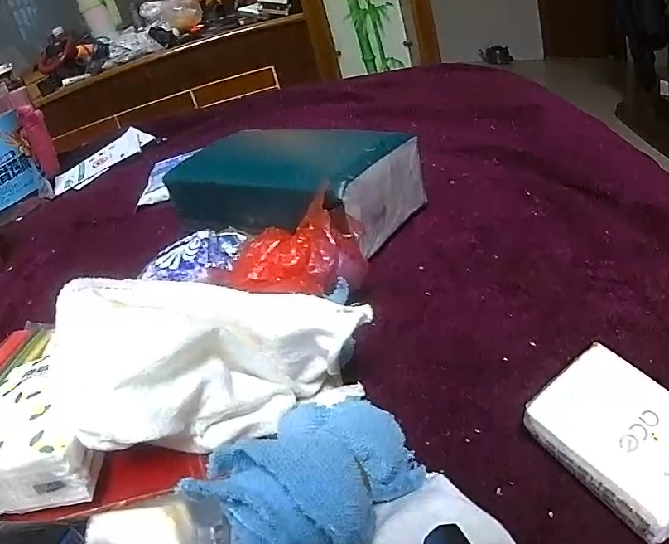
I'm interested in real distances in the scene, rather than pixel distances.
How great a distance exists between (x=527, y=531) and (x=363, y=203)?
177 millimetres

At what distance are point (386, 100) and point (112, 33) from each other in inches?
38.90

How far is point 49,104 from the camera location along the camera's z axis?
44.42 inches

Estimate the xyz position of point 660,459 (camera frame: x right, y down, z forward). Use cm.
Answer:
(10.7, 5.1, 13.1)

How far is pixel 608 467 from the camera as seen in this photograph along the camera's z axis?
0.135m

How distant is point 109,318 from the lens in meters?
0.153

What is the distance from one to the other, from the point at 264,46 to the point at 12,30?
81.5 centimetres

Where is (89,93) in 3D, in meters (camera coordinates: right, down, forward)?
(-0.581, -0.479, 1.121)

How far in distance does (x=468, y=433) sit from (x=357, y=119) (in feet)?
1.340

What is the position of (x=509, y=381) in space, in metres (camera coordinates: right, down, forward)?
(0.071, 0.040, 0.193)

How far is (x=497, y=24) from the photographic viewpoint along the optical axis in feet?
12.816

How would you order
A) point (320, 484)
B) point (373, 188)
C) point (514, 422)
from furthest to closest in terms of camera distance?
point (373, 188) > point (514, 422) > point (320, 484)

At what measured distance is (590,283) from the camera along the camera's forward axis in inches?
9.41

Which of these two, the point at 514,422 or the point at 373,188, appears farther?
the point at 373,188

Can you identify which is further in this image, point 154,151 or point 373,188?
point 154,151

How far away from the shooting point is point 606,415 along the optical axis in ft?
0.490

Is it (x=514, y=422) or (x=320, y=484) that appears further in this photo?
(x=514, y=422)

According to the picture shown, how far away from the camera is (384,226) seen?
0.941 feet

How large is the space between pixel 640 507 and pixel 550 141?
343 millimetres

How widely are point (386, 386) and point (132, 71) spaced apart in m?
1.167

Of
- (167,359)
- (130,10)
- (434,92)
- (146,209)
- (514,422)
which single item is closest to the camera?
(167,359)

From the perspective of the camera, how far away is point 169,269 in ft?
0.881

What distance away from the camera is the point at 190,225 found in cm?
33.6
